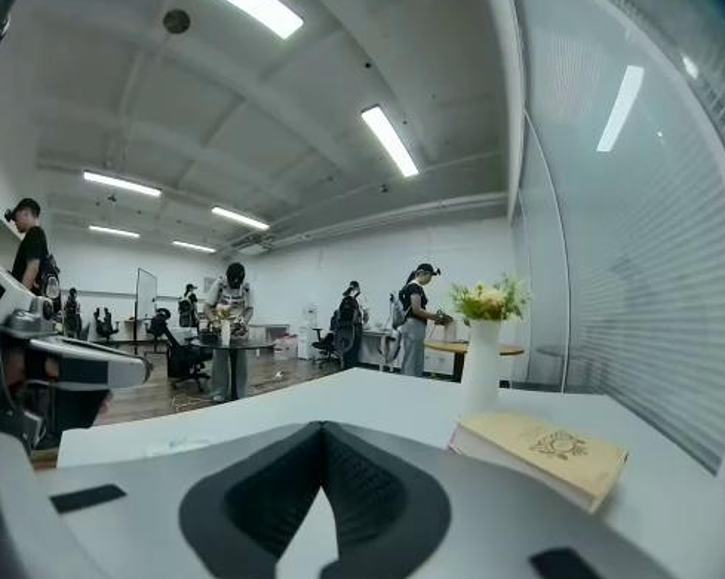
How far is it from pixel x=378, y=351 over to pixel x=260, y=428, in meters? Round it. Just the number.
3.9
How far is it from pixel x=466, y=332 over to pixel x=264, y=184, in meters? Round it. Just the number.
4.8
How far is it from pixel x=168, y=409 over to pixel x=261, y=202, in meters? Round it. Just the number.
4.8
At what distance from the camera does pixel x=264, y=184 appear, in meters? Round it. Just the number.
4.3
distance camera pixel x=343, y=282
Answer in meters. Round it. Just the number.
4.9
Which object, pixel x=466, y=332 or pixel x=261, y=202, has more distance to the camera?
pixel x=261, y=202
